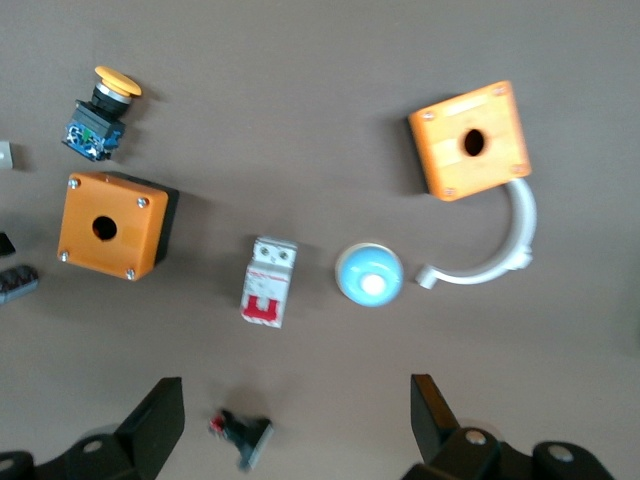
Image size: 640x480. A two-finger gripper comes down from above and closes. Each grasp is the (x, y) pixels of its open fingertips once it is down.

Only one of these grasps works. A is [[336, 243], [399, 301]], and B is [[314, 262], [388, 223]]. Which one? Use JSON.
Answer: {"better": "A", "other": "slips"}

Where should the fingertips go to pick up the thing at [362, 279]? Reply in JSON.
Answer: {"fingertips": [[330, 285], [406, 258]]}

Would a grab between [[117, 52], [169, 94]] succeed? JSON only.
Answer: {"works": false, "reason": "slips"}

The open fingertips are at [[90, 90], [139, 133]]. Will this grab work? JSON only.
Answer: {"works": true}

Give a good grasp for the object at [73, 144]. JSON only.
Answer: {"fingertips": [[81, 93], [144, 138]]}

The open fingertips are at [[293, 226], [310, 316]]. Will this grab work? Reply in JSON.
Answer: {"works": false, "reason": "slips"}

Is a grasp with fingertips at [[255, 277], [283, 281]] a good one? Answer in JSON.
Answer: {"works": false, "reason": "too_narrow"}

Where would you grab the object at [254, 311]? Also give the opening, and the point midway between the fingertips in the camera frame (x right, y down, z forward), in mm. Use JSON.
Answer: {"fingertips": [[238, 273], [299, 285]], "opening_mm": 57, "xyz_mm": [-49, 35, 356]}

